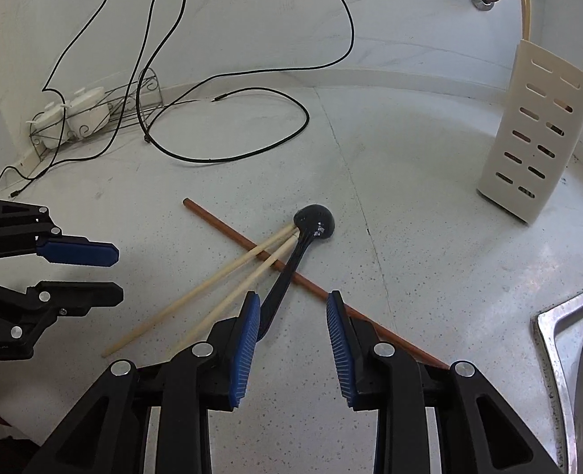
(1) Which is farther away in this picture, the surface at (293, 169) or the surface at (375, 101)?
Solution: The surface at (375, 101).
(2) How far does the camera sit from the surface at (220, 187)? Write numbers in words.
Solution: Twenty-six centimetres.
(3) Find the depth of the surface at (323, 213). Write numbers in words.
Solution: Twenty-one centimetres.
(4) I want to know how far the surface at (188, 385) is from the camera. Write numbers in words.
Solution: Six centimetres.
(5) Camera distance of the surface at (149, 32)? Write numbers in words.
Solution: Thirty-five centimetres.
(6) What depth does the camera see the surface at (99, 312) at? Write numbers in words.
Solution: Seventeen centimetres.
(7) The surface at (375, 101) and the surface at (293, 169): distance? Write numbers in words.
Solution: Twenty-four centimetres.
